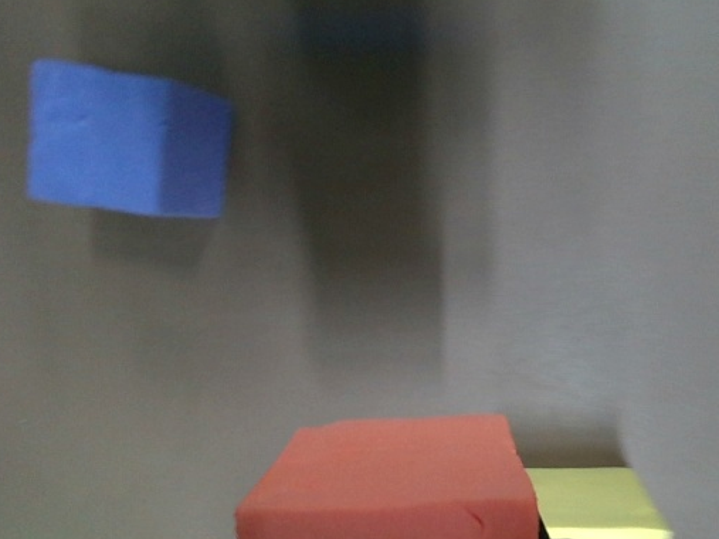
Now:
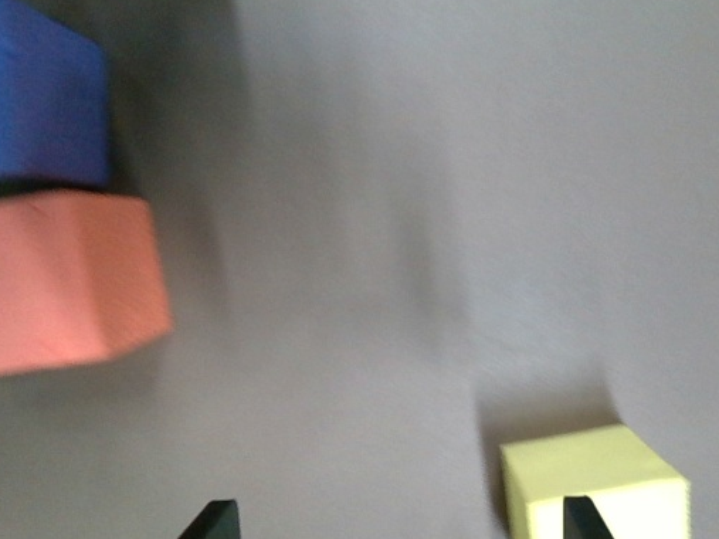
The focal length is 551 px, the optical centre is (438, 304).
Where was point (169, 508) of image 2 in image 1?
[224, 472]
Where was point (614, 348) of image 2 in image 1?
[628, 396]
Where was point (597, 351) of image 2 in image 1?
[612, 396]
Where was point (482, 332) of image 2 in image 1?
[508, 365]
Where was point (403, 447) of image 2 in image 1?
hidden
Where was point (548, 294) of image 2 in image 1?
[572, 339]
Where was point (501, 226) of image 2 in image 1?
[537, 273]
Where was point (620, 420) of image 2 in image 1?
[625, 462]
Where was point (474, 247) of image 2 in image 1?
[510, 289]
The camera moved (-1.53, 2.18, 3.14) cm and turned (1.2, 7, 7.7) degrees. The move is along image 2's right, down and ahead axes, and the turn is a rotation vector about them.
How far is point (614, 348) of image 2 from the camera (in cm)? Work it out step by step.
Same point in image 1: (628, 396)
Lens distortion: small
Without the rotation = (628, 396) rotated by (-1.2, -7, -7.7) degrees = (567, 383)
Disparity in x = 567 - 614 = -47 px
Pixels from centre = 567 - 438 = 129 px
Depth = (focal length · move right - pixels from centre · move ahead) / disparity = (551 · (-1.53) - 129 · 3.14) / (-47) = (-843.03 - 405.06) / (-47) = -1248.09 / (-47) = 26.6 cm
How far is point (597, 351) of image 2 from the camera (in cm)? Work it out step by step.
Same point in image 1: (612, 396)
Lens distortion: small
Without the rotation = (612, 396) rotated by (-1.2, -7, -7.7) degrees = (552, 386)
Disparity in x = 552 - 597 = -45 px
Pixels from centre = 552 - 438 = 114 px
Depth = (focal length · move right - pixels from centre · move ahead) / disparity = (551 · (-1.53) - 114 · 3.14) / (-45) = (-843.03 - 357.96) / (-45) = -1200.99 / (-45) = 26.7 cm
